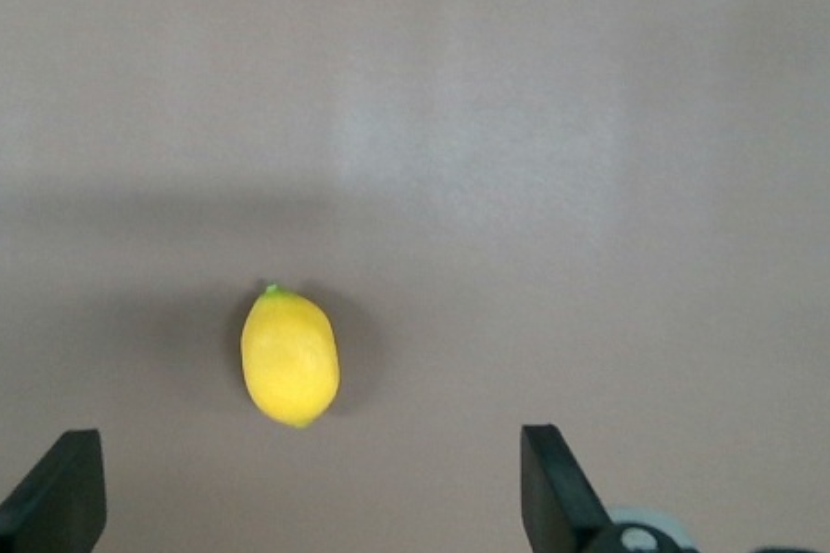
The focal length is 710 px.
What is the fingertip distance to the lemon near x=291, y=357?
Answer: ~0.279 m
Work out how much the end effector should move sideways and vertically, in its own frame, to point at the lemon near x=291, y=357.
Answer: left 0.030 m / down 0.082 m
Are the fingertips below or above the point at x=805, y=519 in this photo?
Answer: above
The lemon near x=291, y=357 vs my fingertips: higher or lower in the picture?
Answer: higher
